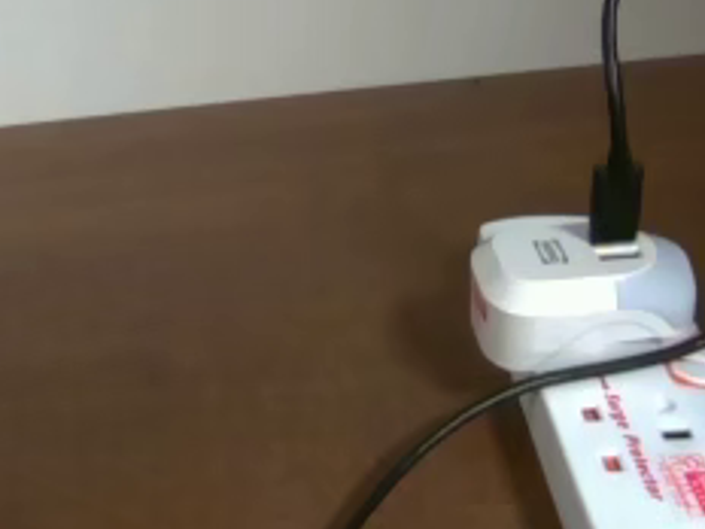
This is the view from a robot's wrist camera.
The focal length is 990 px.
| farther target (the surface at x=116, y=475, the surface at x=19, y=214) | surface at x=19, y=214 |
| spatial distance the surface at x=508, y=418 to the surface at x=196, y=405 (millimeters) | 113 |
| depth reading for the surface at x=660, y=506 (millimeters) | 299 |
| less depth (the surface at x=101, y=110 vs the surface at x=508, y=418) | surface at x=508, y=418 |
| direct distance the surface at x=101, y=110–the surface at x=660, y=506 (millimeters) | 420 |
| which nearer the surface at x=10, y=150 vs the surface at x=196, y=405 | surface at x=196, y=405 |
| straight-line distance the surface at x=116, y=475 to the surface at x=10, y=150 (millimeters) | 293 |
